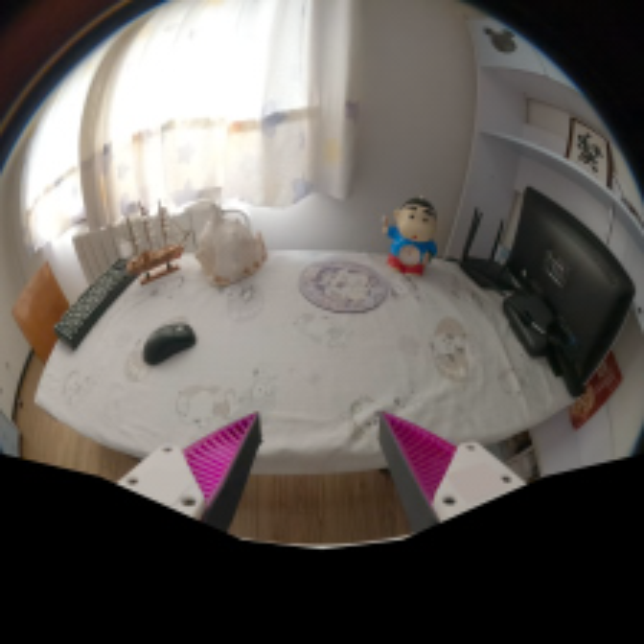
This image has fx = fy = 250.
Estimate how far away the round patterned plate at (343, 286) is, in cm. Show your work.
Real span: about 24.1 cm
Edges: (300, 287), (392, 287)
Apparent span = 392 - 300 = 92 px
Distance = focal length * real span / apparent span = 250 * 24.1 / 92 = 65.5 cm
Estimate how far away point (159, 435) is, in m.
0.312
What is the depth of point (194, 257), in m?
0.693
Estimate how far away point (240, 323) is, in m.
0.512
